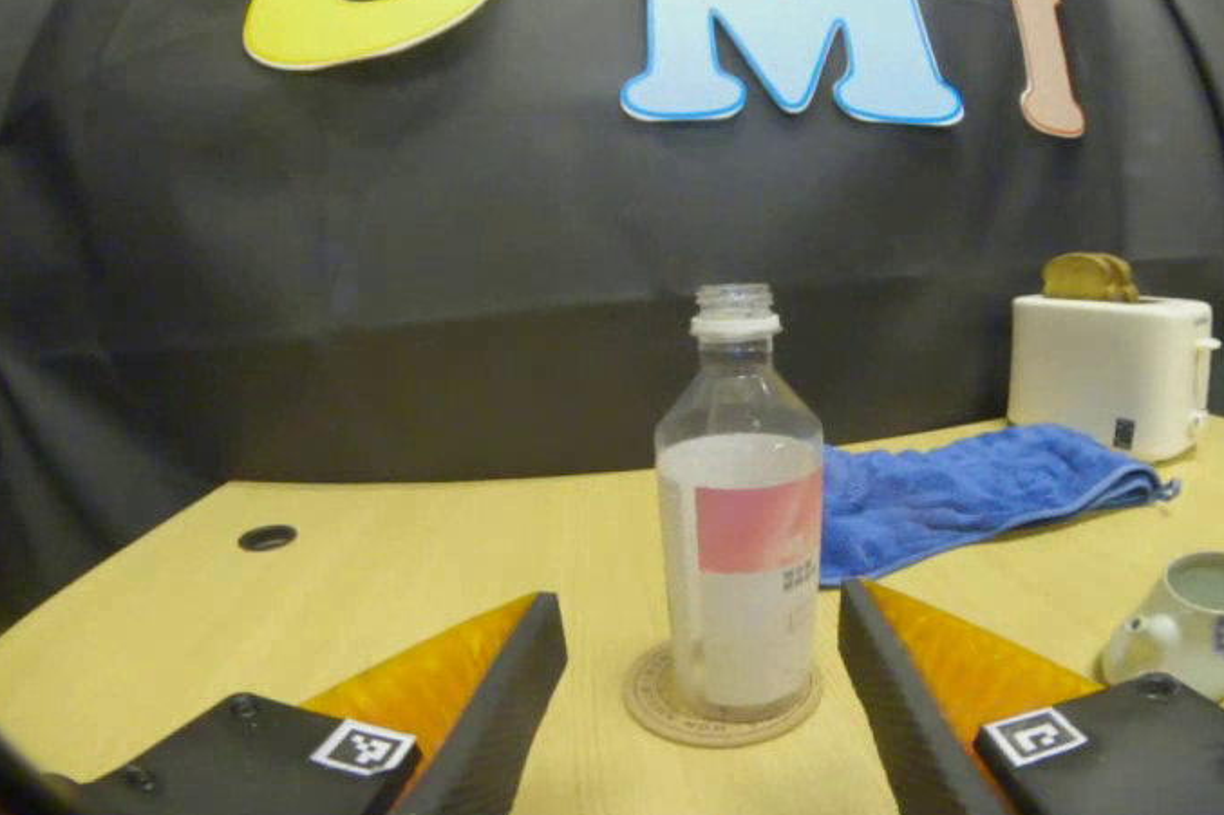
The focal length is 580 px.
depth reading for the blue towel = 0.399 m
line length the white toaster at 1114,356 to the round coaster at 664,718 = 0.519 m
nearest pick (the bottle, the white toaster) = The bottle
the bottle width = 0.057 m
